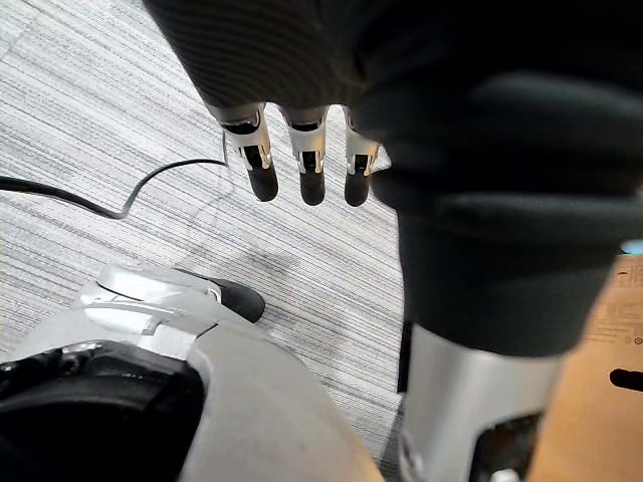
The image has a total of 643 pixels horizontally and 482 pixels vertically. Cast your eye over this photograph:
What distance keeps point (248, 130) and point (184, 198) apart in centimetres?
49.4

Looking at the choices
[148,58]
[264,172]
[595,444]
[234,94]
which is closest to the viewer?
[234,94]

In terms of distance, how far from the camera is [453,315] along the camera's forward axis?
61mm

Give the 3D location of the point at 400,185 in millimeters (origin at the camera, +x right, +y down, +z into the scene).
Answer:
(14, -13, 59)

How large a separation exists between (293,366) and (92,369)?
0.06 meters

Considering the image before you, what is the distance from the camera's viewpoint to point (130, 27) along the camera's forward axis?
0.55m

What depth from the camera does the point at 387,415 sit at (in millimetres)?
656

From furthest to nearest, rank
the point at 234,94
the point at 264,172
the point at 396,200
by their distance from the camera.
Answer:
the point at 264,172, the point at 234,94, the point at 396,200

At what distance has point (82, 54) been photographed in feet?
1.71

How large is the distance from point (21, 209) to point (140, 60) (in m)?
0.32

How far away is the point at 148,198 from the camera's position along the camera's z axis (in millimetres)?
536

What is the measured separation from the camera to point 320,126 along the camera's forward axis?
5.37 inches

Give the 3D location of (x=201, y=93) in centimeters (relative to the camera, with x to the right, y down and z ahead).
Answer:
(-4.0, -4.8, 9.4)

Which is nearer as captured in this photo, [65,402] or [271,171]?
[65,402]

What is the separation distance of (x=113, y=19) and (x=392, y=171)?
0.74 metres

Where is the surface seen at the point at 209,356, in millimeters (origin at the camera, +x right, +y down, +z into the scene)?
(-38, 33, 94)

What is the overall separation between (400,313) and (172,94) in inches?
25.17

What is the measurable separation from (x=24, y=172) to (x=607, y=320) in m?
0.97

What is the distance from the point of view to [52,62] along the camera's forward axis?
0.50 meters

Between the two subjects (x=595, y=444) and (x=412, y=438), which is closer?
(x=412, y=438)

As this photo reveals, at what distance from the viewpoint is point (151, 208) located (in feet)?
1.76

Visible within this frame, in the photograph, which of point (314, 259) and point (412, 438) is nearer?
point (412, 438)

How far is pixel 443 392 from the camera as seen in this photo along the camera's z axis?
67mm
